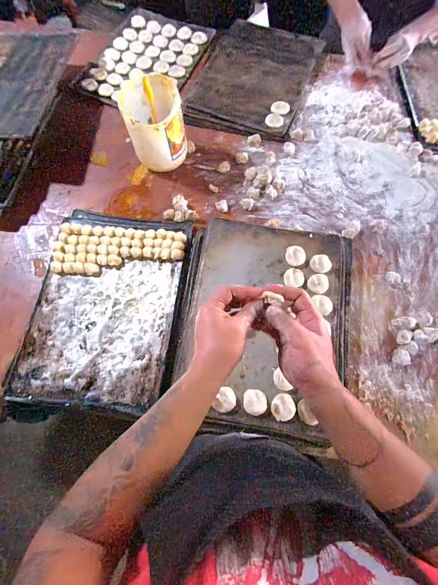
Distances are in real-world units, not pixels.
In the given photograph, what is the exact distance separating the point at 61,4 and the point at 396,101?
1.665 m

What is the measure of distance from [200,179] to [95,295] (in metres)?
0.425

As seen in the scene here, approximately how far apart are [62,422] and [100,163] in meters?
0.683

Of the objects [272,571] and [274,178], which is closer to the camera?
[272,571]

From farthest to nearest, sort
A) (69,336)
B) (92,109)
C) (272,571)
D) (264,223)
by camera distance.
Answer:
(92,109) > (264,223) > (69,336) > (272,571)

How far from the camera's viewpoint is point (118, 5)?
1373 millimetres

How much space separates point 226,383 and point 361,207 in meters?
0.583

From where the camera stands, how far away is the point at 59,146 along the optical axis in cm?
75.9

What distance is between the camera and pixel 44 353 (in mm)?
599

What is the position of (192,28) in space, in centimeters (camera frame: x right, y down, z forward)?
(-8.7, -87.7, 87.7)

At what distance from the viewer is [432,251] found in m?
0.667

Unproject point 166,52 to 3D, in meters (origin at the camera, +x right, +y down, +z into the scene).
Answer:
(-0.171, -0.778, 0.854)

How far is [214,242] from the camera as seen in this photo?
0.672 m

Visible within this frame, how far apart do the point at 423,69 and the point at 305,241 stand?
0.737 meters

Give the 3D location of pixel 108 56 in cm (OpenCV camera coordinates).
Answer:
(-35.6, -76.0, 84.8)

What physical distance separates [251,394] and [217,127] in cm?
75.5

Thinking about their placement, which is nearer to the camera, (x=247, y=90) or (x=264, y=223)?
(x=264, y=223)

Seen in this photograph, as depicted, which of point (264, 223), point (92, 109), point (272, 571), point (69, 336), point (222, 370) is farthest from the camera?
point (92, 109)

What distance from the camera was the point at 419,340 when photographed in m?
0.583

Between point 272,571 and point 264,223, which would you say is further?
point 264,223

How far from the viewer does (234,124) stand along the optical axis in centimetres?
79.9

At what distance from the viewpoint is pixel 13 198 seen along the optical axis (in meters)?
0.708

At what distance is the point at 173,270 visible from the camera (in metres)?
0.653
